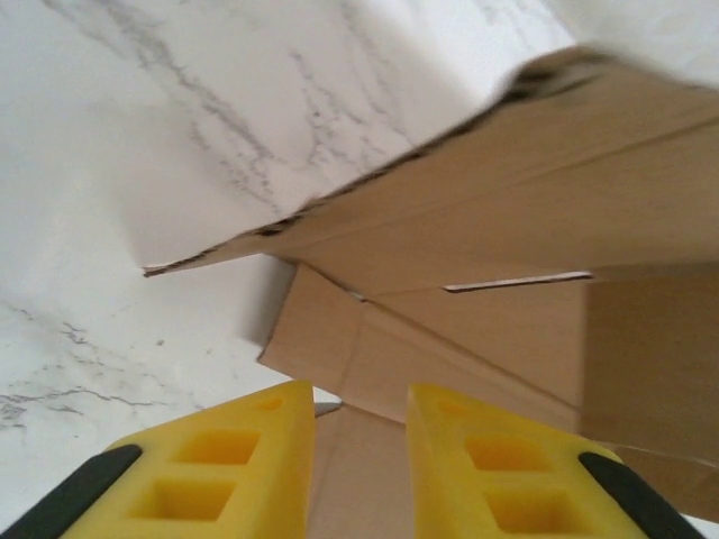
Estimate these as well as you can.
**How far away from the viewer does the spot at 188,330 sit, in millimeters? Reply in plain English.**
The spot at 188,330 lies at roughly 165 millimeters from the camera.

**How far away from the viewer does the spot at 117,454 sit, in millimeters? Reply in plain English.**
The spot at 117,454 lies at roughly 62 millimeters from the camera.

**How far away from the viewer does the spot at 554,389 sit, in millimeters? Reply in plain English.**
The spot at 554,389 lies at roughly 238 millimeters from the camera.

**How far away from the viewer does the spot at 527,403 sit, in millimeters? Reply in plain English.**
The spot at 527,403 lies at roughly 253 millimeters from the camera.

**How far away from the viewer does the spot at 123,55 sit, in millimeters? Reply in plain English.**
The spot at 123,55 lies at roughly 161 millimeters from the camera.

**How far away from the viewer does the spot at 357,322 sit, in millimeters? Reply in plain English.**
The spot at 357,322 lies at roughly 208 millimeters from the camera.

